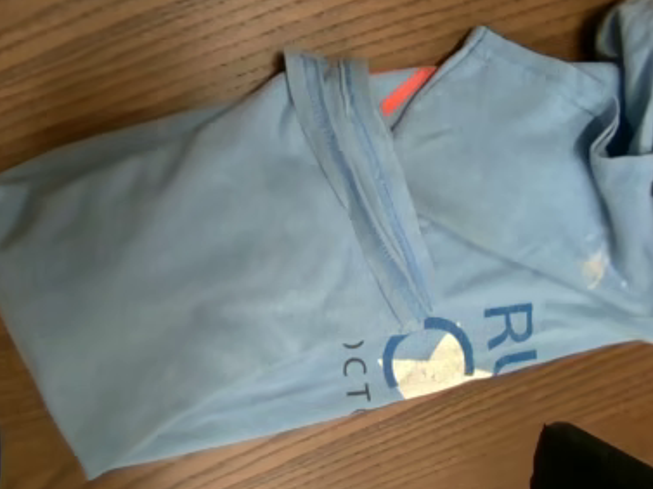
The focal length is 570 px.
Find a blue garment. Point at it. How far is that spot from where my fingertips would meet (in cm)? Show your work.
Where the fingertips would meet: at (264, 441), depth ≈ 9.5 cm
Blue garment: at (281, 259), depth ≈ 32.4 cm
Forward = object depth − fingertip depth = 32.4 − 9.5 = 22.9 cm
Right of the fingertips ≈ 0.7 cm
Down from the fingertips ≈ -2.4 cm
Straight-line distance = √(forward² + right² + down²) = √(22.9² + 0.7² + (-2.4)²) = 23.0 cm
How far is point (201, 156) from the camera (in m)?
0.301
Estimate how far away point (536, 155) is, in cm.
32.3
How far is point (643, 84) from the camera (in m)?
0.304
